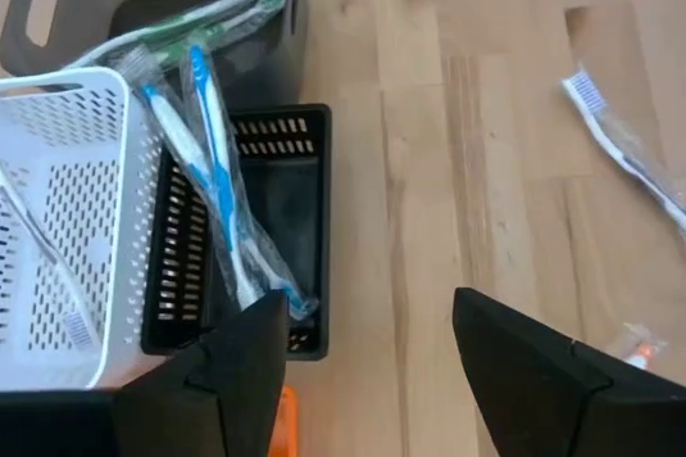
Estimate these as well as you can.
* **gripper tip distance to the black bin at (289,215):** 198 millimeters
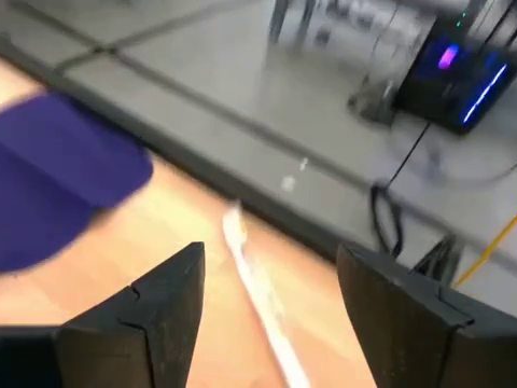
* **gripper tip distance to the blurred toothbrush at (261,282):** 174 millimeters
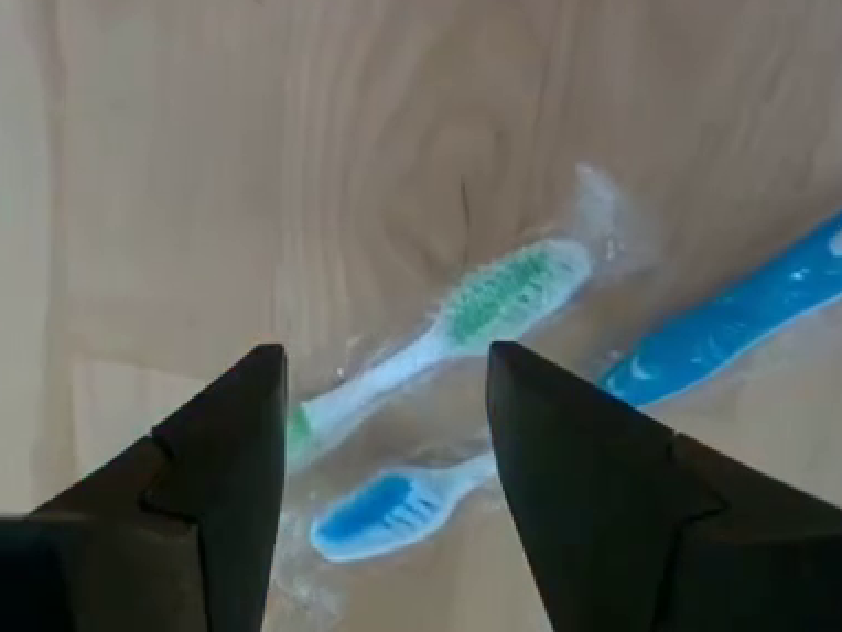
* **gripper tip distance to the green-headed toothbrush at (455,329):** 36 millimeters
